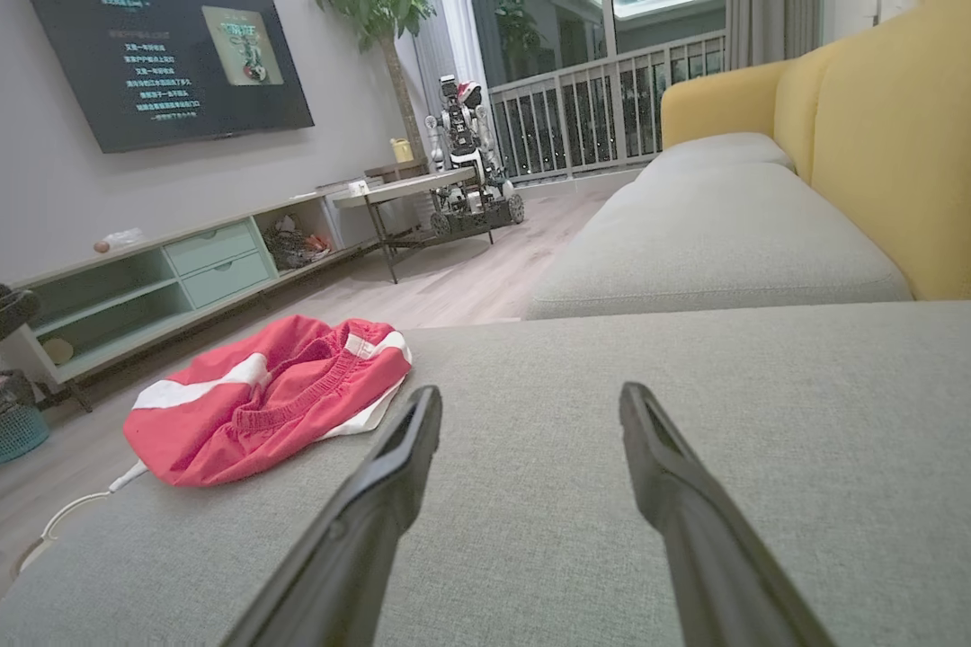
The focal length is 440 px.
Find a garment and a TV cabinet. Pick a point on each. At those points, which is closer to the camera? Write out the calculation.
Garment: at (262, 396), depth ≈ 42.8 cm
TV cabinet: at (173, 279), depth ≈ 191.0 cm
Depths: 42.8 < 191.0
Closer to the camera: garment
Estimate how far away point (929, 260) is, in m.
0.566
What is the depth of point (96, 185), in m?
1.851
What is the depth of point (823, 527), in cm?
22.1
